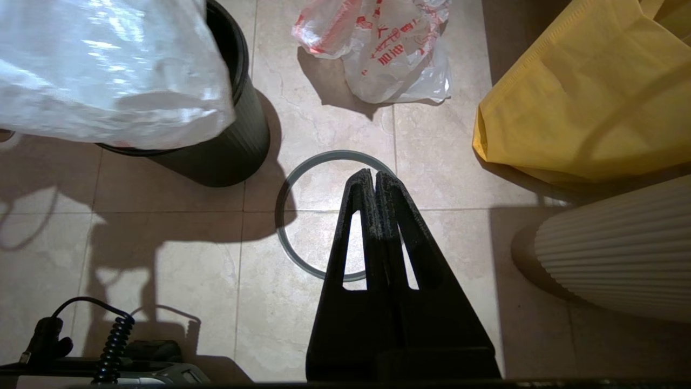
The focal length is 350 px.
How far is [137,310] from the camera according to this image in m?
0.65

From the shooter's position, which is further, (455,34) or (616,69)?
(455,34)

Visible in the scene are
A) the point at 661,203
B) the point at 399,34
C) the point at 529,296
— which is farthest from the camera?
the point at 529,296

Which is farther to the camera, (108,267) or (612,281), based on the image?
(108,267)

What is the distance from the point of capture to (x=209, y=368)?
626 mm

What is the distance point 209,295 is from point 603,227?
0.64 m

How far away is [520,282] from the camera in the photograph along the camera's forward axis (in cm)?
65.2

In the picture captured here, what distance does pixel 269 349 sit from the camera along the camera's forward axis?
63.0 centimetres

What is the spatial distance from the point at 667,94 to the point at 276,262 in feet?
2.02

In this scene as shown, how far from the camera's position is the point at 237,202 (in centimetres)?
69.6

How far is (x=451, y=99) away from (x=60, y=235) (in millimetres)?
842

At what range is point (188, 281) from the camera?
0.66 m

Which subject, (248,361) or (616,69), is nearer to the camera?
(616,69)

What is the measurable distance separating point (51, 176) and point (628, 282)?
3.294 feet

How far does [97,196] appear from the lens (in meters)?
0.70

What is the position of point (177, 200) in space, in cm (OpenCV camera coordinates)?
(-34.3, 0.9, 70.1)

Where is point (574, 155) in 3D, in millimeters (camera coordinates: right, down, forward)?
(349, -62, 524)

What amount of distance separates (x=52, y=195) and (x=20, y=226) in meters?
0.08

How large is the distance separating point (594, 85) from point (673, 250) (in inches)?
8.75

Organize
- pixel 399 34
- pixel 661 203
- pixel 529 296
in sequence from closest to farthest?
1. pixel 661 203
2. pixel 399 34
3. pixel 529 296

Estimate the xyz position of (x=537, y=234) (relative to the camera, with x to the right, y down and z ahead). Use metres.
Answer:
(0.318, 0.064, 0.572)

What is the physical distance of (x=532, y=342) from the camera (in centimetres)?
62.7

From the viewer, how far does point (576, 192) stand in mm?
687
